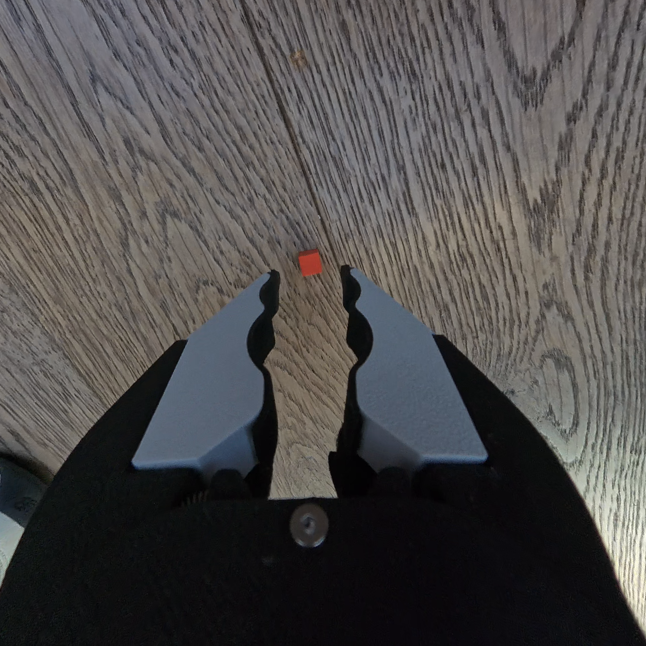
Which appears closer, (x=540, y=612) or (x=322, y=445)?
(x=540, y=612)

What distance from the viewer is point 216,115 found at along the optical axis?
0.444 feet

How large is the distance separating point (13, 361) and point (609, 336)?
13.74 inches

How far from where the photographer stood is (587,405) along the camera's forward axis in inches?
8.52

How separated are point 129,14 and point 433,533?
0.194 m

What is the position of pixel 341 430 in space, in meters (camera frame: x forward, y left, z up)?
(0.218, -0.012, -0.069)

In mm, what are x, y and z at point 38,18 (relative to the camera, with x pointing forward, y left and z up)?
(117, 114, 122)

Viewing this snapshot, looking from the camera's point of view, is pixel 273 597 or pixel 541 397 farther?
pixel 541 397

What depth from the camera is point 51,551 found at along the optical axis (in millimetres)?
52

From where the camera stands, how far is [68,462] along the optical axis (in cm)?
6.4

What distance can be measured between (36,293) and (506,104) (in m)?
0.251

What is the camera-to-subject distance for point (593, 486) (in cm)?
25.0

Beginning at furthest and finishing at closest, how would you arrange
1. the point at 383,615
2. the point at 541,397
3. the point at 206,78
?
the point at 541,397 > the point at 206,78 > the point at 383,615

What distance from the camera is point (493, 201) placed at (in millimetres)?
157

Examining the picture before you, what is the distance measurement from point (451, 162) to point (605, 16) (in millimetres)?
77

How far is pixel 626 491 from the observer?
0.254m

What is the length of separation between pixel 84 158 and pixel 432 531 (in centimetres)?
18.9

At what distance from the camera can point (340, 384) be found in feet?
0.665

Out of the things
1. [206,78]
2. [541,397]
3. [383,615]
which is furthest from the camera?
[541,397]

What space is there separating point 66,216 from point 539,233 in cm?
23.7

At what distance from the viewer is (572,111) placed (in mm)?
141

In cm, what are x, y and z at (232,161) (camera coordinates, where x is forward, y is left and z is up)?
(14.4, 4.3, 7.6)
